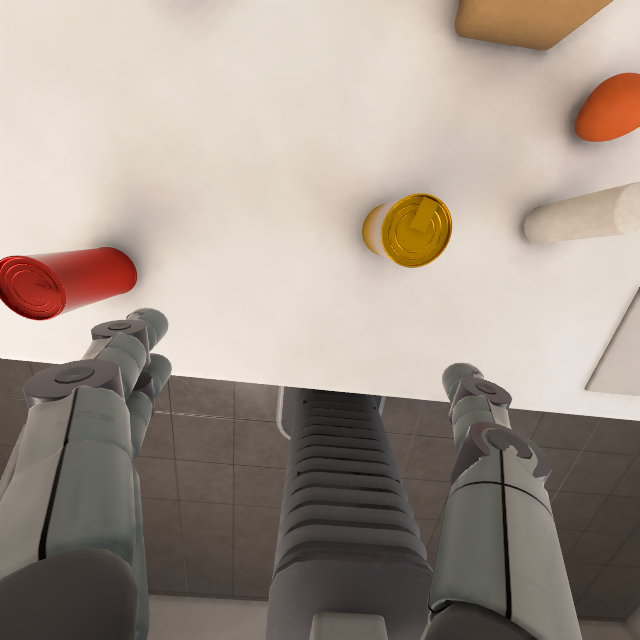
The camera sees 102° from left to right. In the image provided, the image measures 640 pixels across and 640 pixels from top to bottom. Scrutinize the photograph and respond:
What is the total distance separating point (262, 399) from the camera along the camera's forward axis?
1.434 m

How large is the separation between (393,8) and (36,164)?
0.394 m

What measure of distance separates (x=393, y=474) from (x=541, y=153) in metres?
0.686

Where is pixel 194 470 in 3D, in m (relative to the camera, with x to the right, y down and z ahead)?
(-0.778, 0.933, 1.609)

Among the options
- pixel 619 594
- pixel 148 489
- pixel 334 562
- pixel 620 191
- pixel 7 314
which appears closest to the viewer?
pixel 620 191

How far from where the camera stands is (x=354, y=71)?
255 mm

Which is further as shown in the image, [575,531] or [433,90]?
[575,531]

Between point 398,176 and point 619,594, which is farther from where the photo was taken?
point 619,594

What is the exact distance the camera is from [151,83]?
257mm

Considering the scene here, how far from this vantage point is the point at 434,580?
4.9cm

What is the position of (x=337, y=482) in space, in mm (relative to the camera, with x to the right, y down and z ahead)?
(41, 380, 607)

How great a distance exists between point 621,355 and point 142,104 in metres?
0.659

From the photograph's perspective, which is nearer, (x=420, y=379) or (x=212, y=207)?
(x=212, y=207)

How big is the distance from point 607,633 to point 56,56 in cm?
434.0

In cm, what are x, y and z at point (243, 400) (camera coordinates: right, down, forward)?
(-42.3, 44.5, 143.6)

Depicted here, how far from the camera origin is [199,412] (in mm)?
1461

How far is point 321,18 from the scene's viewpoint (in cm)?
24.1

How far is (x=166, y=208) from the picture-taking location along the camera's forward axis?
0.295m

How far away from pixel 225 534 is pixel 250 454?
0.768 metres

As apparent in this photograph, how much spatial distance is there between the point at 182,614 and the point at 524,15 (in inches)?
129.10

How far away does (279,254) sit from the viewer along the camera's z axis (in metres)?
0.314

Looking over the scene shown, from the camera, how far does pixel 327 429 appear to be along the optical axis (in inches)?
29.87

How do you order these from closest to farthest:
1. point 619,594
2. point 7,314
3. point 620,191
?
point 620,191 < point 7,314 < point 619,594
